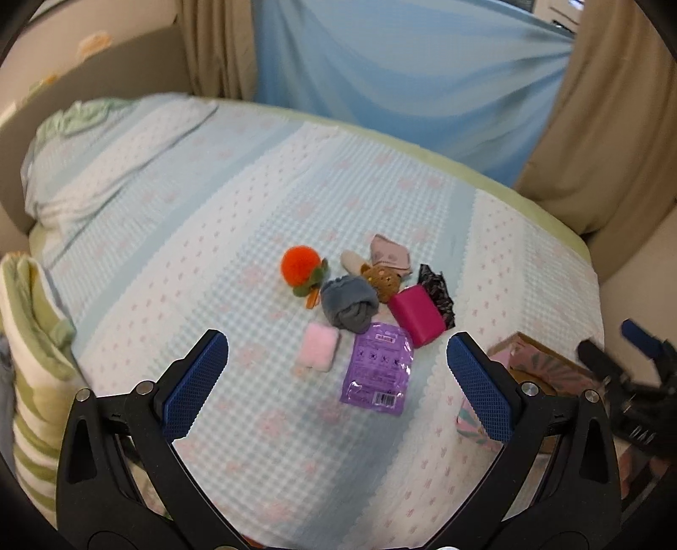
Quick check: width of the small pink pouch @ (x=414, y=312)?
1: 11 cm
2: 7 cm
3: 18 cm
-> 2
Is the orange pompom more than 2 cm in width?
1: Yes
2: No
-> 1
Estimate the camera's range to the purple packet.
1: 40 cm
2: 27 cm
3: 59 cm
4: 19 cm
-> 1
Could you work out the distance between the small pink pouch @ (x=414, y=312) and the pink-and-brown cardboard box @ (x=527, y=359)?
1: 55 cm
2: 36 cm
3: 23 cm
4: 85 cm
-> 3
What is the distance between the orange pompom @ (x=299, y=260) and the purple packet @ (x=379, y=369), measured point to point?
1: 22 cm
2: 14 cm
-> 1
